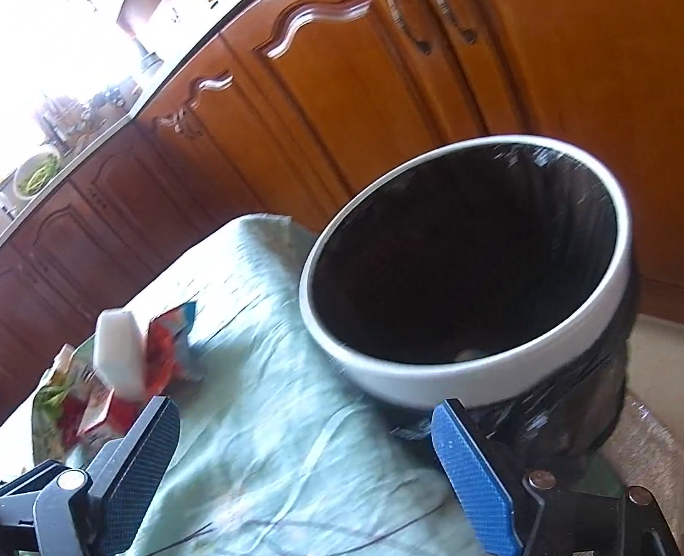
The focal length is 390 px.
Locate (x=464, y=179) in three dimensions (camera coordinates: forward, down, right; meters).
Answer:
(0.279, -0.076, 0.095)

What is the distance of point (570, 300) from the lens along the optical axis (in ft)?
0.780

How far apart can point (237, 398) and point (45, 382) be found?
0.207m

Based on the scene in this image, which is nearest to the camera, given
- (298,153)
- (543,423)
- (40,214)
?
(543,423)

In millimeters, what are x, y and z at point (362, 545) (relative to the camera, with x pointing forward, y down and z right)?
(131, 109, 11)

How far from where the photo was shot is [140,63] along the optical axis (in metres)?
1.335

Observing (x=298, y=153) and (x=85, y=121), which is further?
(x=85, y=121)

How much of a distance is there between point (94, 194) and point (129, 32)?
1.204 metres

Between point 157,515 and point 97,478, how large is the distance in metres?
0.147

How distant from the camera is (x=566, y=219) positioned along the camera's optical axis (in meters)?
0.228

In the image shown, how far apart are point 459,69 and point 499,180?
28.7 centimetres

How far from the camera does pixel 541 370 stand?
0.455 ft

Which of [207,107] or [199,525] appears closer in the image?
[199,525]

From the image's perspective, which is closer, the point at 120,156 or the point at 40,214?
the point at 40,214

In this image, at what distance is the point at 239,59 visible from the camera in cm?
70.0

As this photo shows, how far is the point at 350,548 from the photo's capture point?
132 mm

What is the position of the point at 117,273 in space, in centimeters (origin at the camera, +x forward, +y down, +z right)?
(138.4, -2.7, -91.1)

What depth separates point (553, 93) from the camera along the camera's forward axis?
393 millimetres

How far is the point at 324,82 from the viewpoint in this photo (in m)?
0.628

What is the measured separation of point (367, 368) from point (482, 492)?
9.3cm

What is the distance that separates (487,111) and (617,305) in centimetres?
42.6

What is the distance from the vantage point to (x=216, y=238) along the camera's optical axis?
18.29 inches

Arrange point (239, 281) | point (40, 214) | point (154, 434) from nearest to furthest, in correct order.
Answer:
point (154, 434) < point (239, 281) < point (40, 214)
